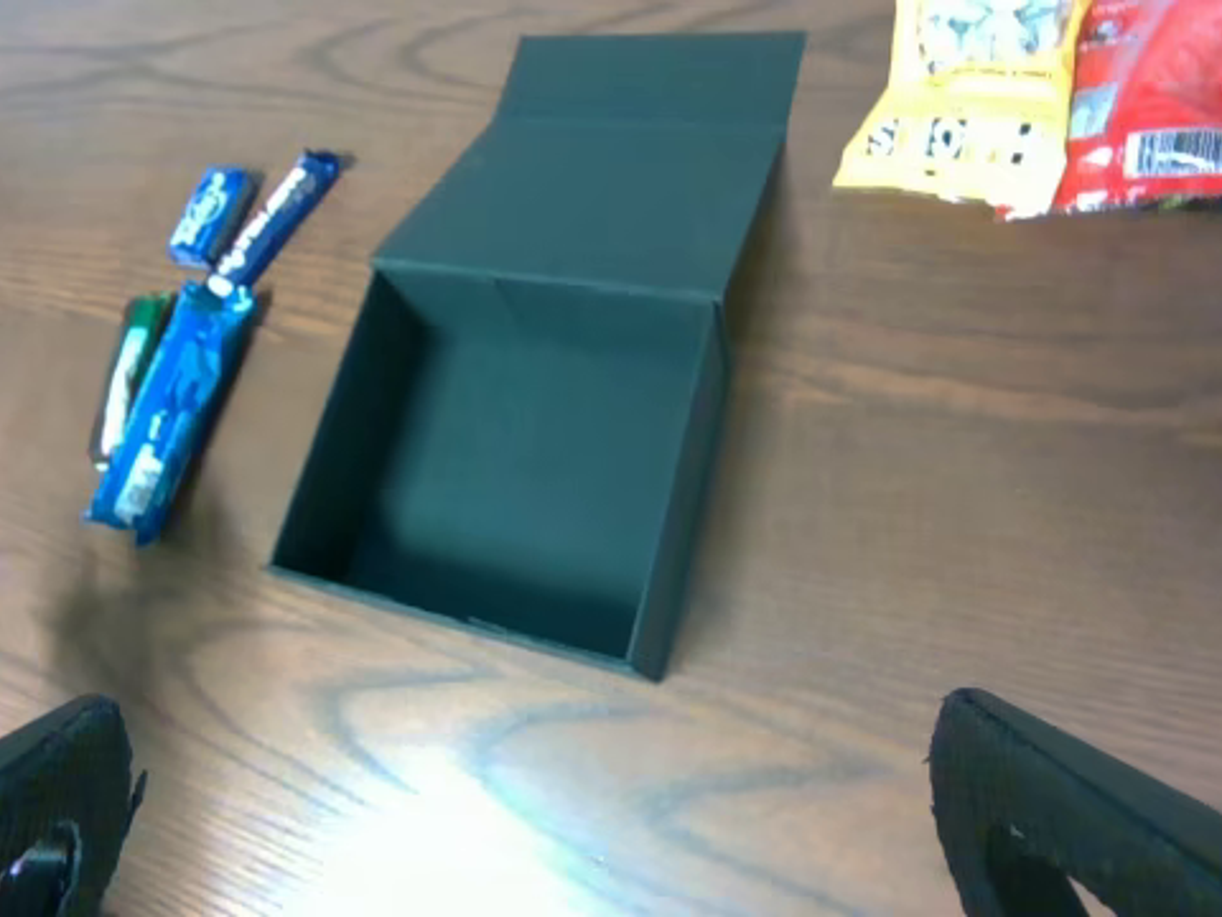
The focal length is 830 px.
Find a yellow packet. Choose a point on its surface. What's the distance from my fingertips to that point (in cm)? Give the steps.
Where the fingertips would meet: pixel (517, 757), depth ≈ 9.5 cm
Yellow packet: pixel (961, 138), depth ≈ 44.1 cm
Forward = object depth - fingertip depth = 44.1 - 9.5 = 34.6 cm
Right of the fingertips ≈ 23.8 cm
Down from the fingertips ≈ -20.4 cm
Distance = sqrt(forward^2 + right^2 + down^2) = sqrt(34.6^2 + 23.8^2 + (-20.4)^2) = 46.7 cm
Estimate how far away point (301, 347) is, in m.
0.56
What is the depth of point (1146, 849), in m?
0.06
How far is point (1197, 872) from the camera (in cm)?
5.9
